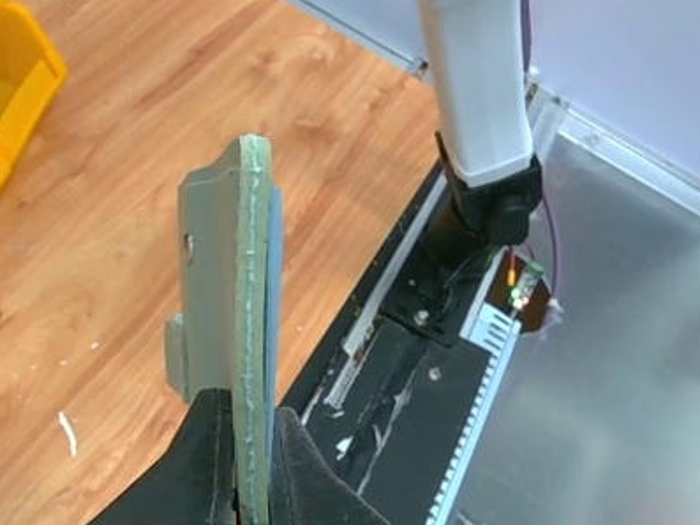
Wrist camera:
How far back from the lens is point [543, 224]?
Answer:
approximately 78.9 centimetres
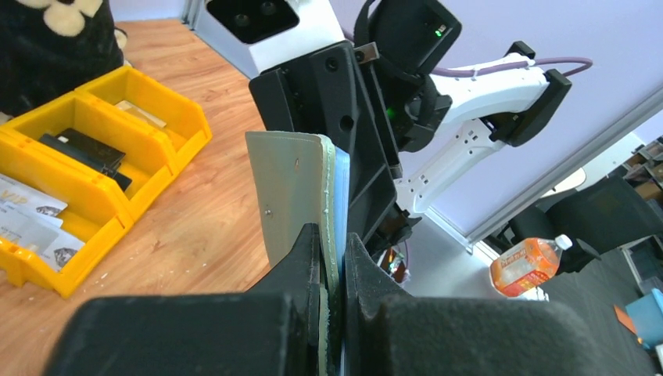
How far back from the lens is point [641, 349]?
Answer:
approximately 281.2 centimetres
